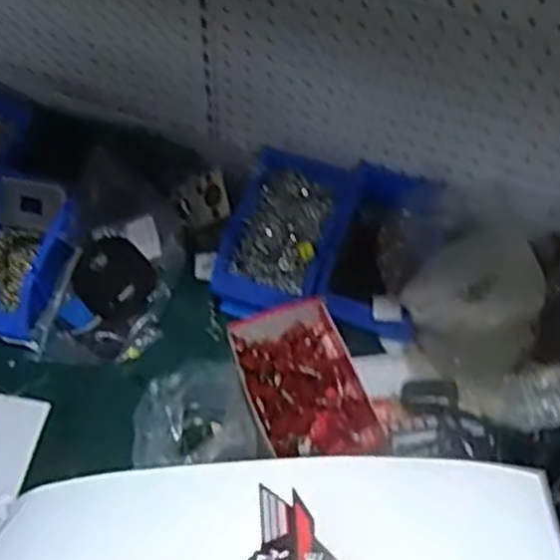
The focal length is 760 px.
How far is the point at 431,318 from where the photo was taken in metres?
0.661

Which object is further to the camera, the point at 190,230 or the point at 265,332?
the point at 190,230

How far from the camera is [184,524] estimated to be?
54.9 centimetres

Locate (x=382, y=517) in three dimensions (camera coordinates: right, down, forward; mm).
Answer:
(68, 158, 516)

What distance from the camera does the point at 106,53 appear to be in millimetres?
915

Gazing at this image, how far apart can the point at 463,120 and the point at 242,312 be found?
12.40 inches

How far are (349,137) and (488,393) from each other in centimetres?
32.4

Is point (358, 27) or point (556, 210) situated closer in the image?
point (358, 27)

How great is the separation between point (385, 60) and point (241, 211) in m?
0.237

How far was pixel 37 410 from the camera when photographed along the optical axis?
799 mm

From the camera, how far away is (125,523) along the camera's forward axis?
1.780 ft

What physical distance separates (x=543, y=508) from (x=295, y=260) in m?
0.419

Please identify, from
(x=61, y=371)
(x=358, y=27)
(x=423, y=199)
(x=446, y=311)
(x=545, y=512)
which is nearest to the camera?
(x=545, y=512)

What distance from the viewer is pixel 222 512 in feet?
1.820

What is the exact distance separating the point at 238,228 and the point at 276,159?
0.369ft

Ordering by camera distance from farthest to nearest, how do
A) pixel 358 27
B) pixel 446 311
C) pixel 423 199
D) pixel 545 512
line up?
pixel 423 199
pixel 358 27
pixel 446 311
pixel 545 512

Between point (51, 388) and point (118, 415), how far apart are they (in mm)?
76

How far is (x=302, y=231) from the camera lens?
2.862 feet

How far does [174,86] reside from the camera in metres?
0.917

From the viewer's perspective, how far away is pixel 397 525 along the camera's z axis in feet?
1.684

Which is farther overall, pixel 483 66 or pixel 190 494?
pixel 483 66

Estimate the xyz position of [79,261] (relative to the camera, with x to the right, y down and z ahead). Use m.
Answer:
(-0.232, -0.022, 0.877)

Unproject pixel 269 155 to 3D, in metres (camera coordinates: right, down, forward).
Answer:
(-0.013, -0.153, 0.925)
